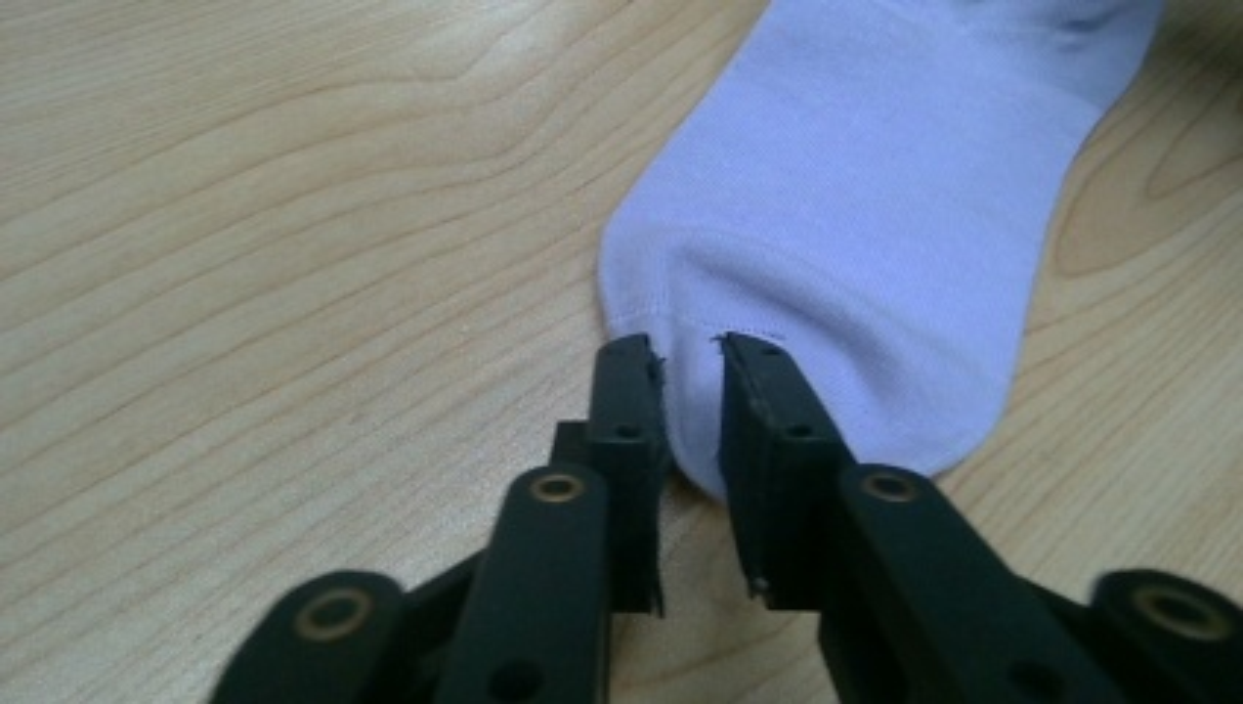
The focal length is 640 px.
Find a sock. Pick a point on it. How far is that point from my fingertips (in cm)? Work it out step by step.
Where the fingertips would meet: pixel (676, 394), depth: about 11.4 cm
Sock: pixel (831, 221), depth: about 13.3 cm
Forward = object depth - fingertip depth = 13.3 - 11.4 = 1.9 cm
Right of the fingertips: about 3.4 cm
Down from the fingertips: about -3.5 cm
Straight-line distance = sqrt(forward^2 + right^2 + down^2) = sqrt(1.9^2 + 3.4^2 + (-3.5)^2) = 5.2 cm
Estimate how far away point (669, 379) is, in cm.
9.7
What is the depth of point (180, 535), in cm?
9.7
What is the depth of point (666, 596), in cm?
10.1
